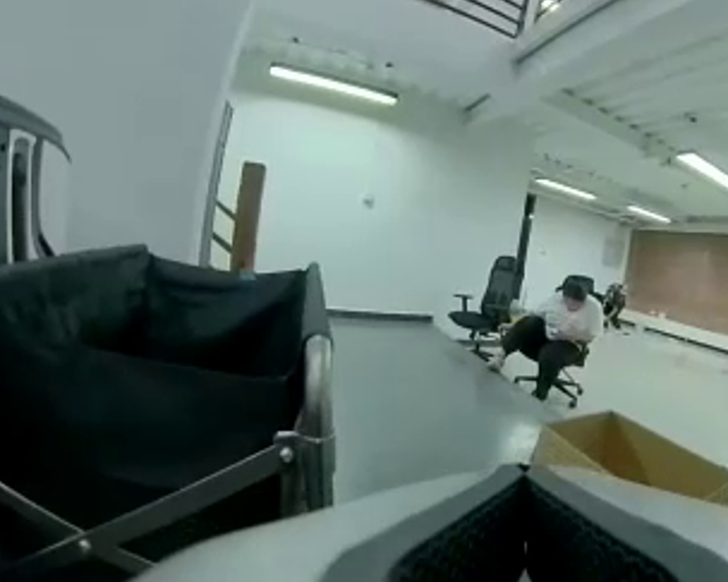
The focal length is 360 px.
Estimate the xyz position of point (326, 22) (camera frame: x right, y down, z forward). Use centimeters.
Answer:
(-42.6, -196.6, 251.7)

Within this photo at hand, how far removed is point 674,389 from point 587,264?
8.450 ft

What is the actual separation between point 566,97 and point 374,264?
2579 mm

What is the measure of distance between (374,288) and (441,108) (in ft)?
7.003

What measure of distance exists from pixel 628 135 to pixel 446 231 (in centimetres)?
230.6

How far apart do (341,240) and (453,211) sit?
1281mm

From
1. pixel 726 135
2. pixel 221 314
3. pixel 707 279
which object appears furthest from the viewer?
pixel 707 279

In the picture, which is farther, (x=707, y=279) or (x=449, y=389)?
(x=707, y=279)

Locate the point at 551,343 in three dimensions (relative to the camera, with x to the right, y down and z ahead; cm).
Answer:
(148.1, 44.3, 264.3)

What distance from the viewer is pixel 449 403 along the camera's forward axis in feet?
6.790

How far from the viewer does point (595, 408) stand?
235.6 centimetres

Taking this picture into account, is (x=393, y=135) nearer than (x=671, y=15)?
No

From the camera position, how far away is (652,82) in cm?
205.3

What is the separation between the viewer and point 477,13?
2.785 metres

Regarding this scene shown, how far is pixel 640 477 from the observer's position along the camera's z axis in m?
1.042

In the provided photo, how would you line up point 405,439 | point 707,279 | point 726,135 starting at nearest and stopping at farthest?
point 405,439
point 726,135
point 707,279

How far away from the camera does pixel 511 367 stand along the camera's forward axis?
3273mm

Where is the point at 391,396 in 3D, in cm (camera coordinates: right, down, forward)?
(13.7, 61.1, 212.0)

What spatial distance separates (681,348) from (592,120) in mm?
3450

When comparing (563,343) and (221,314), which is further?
(563,343)

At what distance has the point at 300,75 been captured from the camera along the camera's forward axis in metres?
3.100

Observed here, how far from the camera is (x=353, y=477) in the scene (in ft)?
4.398

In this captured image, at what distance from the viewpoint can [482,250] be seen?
13.592 ft
